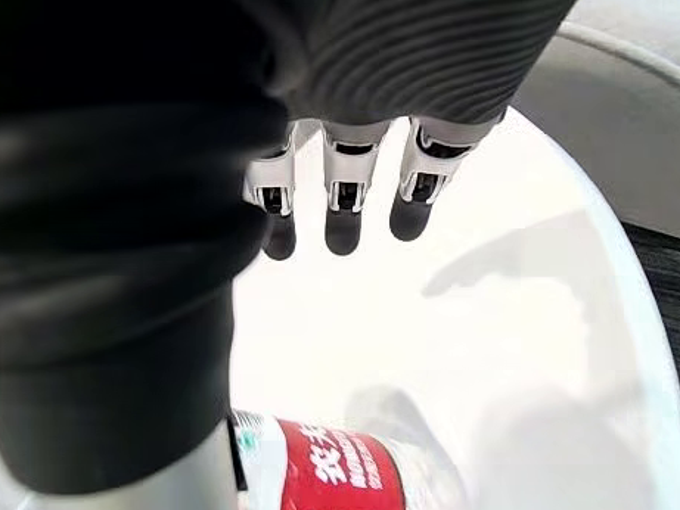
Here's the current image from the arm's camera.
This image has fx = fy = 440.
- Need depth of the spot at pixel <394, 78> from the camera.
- It's roughly 7.6 centimeters from the lens.
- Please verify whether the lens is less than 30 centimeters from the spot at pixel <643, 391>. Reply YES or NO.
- YES
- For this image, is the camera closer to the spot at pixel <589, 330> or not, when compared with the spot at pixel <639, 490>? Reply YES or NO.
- NO
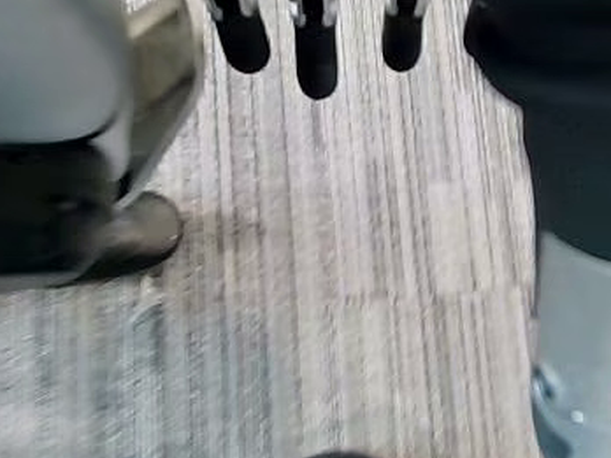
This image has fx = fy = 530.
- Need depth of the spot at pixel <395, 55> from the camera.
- It's roughly 17.6 centimeters from the lens.
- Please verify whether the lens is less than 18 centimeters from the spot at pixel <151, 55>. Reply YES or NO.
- YES
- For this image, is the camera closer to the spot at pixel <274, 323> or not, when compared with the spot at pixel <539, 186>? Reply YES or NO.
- NO
